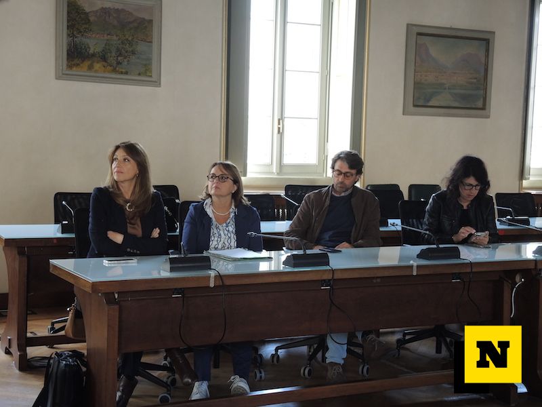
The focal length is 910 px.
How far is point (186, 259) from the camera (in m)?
4.217
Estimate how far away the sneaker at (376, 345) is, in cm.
569.0
